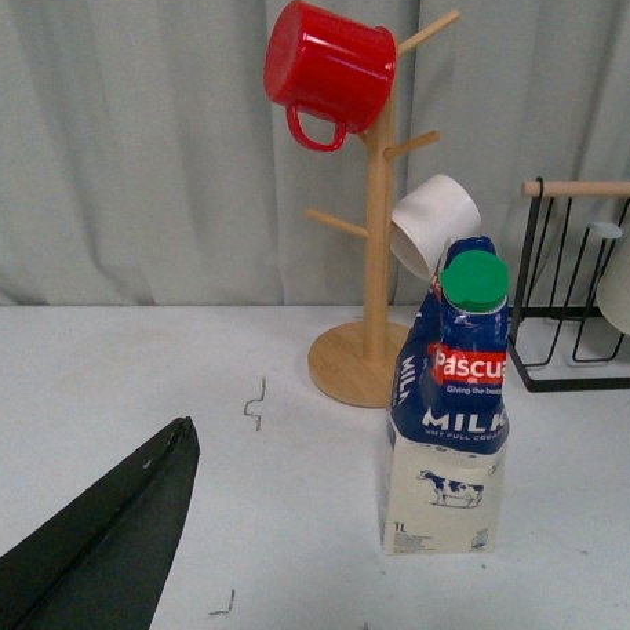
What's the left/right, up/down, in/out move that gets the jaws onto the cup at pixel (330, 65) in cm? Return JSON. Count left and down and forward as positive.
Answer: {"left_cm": 2.9, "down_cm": -2.9, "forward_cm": 30.2}
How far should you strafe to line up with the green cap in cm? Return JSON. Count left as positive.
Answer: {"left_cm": -4.5}
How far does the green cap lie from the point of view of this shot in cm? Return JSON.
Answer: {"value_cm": 26.1}
